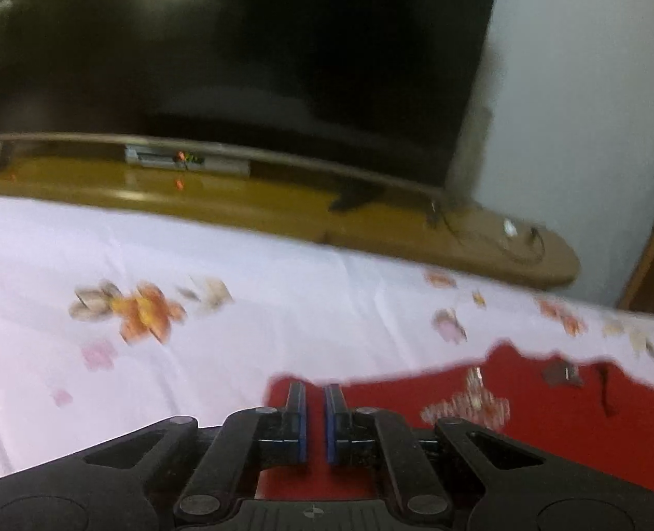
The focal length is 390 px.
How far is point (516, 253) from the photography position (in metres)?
0.801

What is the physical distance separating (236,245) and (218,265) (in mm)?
39

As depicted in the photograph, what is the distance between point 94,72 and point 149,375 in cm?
78.0

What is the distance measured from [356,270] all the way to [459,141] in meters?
0.555

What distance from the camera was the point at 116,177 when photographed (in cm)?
69.9

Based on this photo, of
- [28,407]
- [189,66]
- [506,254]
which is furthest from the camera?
[506,254]

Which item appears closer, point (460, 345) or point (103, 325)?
point (103, 325)

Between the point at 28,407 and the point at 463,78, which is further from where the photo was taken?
the point at 463,78

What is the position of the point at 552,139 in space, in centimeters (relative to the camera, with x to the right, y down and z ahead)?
(67.7, -39.4, 99.8)

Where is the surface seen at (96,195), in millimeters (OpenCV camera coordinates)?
(-422, -138, 626)

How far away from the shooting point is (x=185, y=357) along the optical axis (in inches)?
7.68

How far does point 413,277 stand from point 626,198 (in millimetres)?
1244

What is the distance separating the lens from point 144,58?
2.130 ft

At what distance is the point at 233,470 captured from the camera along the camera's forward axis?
6.9cm

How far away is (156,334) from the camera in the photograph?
203 millimetres

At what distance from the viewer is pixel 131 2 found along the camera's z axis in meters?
0.586

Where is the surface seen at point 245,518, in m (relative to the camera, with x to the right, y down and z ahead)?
(-0.013, 0.041, 0.054)

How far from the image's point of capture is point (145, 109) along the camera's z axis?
700 mm

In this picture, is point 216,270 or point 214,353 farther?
point 216,270

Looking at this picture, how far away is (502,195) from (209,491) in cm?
119.7

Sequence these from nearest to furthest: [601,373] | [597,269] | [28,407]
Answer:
[28,407] → [601,373] → [597,269]

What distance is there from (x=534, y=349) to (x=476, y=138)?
73.9 cm

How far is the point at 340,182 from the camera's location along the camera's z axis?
0.812 meters
